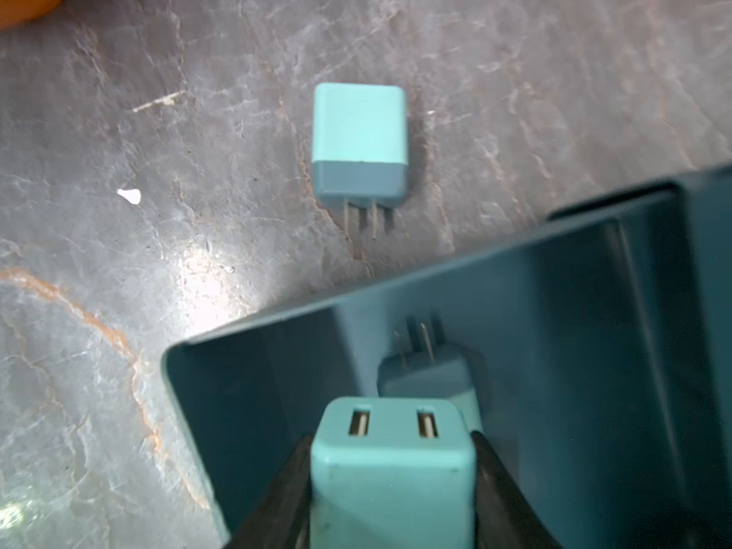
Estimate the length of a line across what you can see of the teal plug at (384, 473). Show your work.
True size ≈ 3.9 cm
Edge pixels: (311, 472), (475, 475)
Size in pixels = √((475 - 311)² + (475 - 472)²) = 164 px
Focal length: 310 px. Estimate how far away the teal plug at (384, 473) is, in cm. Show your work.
Distance = focal length · true size / size in pixels = 310 · 3.9 / 164 = 7.4 cm
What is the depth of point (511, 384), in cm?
16.0
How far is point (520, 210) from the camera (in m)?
0.163
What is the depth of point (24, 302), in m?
0.145
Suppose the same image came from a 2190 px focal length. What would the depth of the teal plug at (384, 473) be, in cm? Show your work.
Distance = focal length · true size / size in pixels = 2190 · 3.9 / 164 = 52.1 cm
